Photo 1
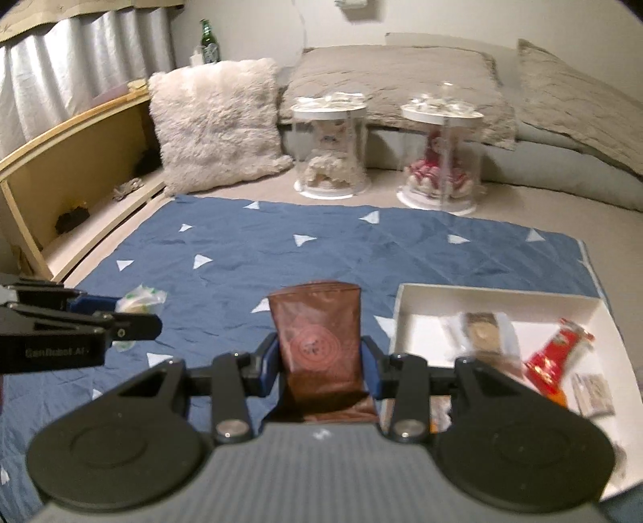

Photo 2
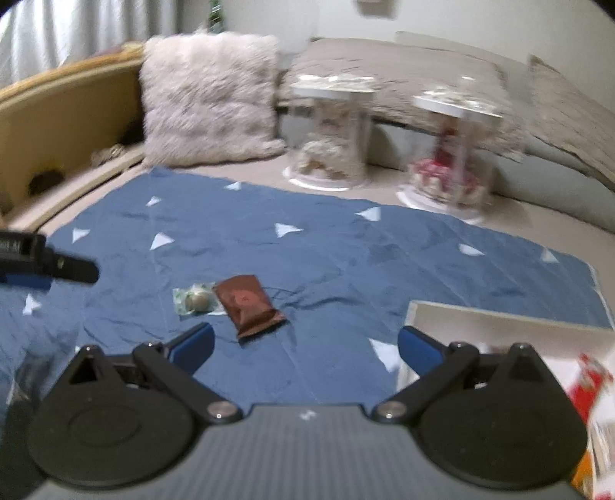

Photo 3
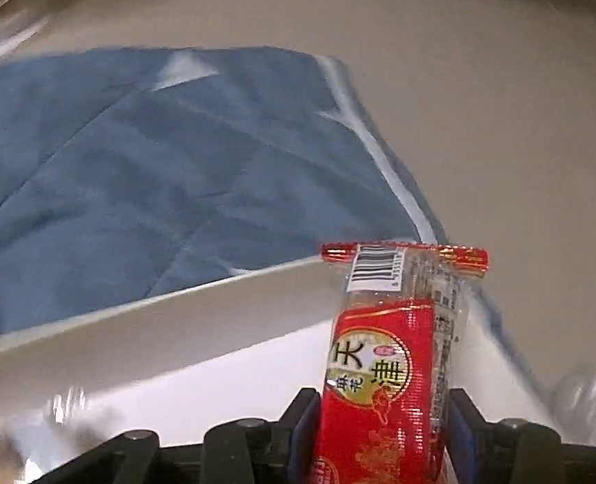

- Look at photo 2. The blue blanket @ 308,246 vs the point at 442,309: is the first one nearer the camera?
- No.
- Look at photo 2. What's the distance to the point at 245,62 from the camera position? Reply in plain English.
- Looks like 56.5 centimeters.
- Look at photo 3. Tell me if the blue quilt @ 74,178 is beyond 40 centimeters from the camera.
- No.
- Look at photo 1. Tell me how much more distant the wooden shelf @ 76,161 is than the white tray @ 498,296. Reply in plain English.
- The wooden shelf @ 76,161 sits 28.7 centimeters further back.
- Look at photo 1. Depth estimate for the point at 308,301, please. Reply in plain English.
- 13.2 centimeters or so.
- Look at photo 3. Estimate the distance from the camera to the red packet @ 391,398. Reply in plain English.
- 12.0 centimeters, roughly.
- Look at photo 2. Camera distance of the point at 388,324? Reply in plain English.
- Its depth is about 28.7 centimeters.
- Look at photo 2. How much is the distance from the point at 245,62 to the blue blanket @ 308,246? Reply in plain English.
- It comes to 52.5 centimeters.
